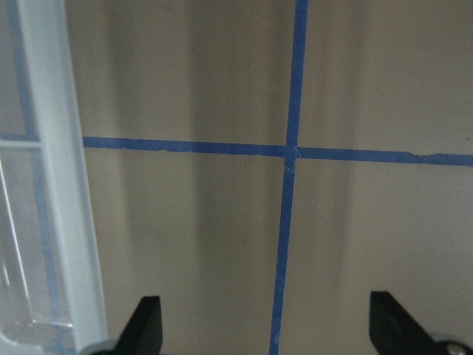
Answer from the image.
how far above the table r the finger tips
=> About 0.166 metres
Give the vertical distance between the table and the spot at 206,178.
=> About 0.000 metres
